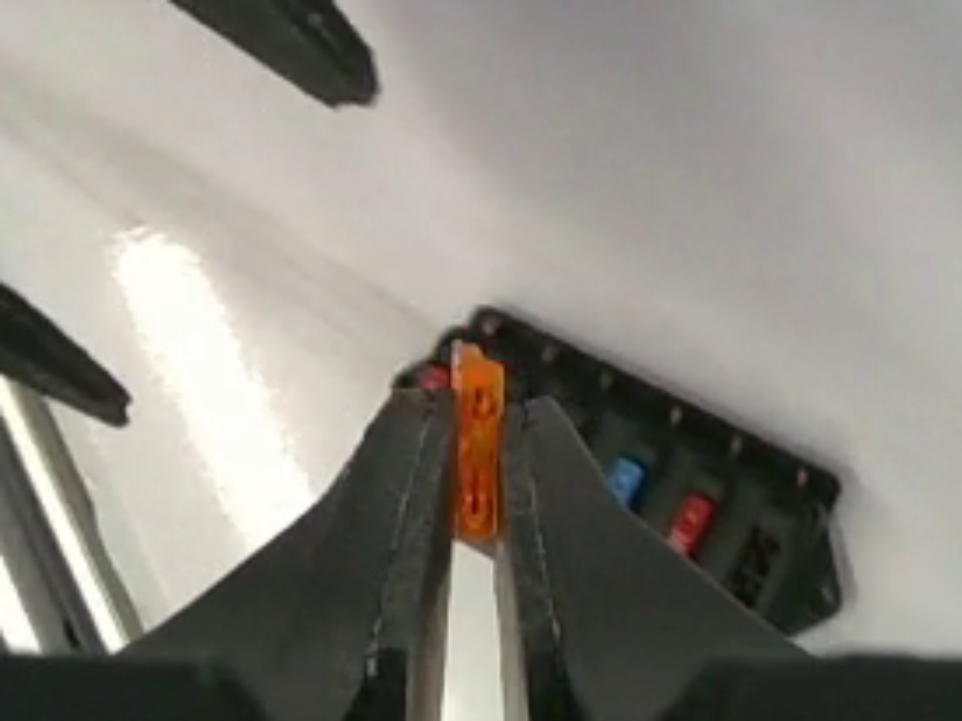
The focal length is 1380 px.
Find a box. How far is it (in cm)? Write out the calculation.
Pixel: (718, 477)
Edge pixels: (465, 323), (840, 574)
Span in the image = √((840 − 465)² + (574 − 323)²) = 451 px
Physical span ≈ 10.1 cm
Depth = focal length × physical span / span in the image = 1380 × 10.1 / 451 = 30.9 cm
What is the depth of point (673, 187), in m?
0.327
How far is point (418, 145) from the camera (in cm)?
34.8
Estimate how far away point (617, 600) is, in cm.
8.8
